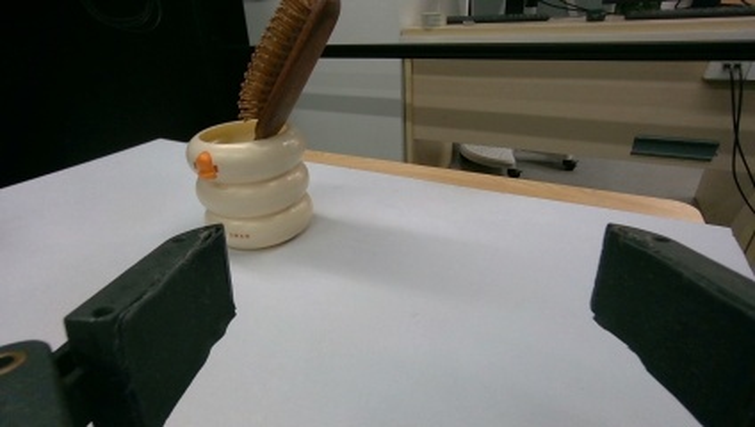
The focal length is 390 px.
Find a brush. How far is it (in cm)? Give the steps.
Location: (287, 54)
Opposite edges: (256, 48), (308, 75)
Size in pixels = √((308 − 256)² + (75 − 48)²) = 59 px
True size ≈ 4.3 cm
Depth = focal length × true size / size in pixels = 390 × 4.3 / 59 = 28.4 cm
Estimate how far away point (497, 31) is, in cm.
126.0
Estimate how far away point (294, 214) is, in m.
0.356
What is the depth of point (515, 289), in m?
0.285
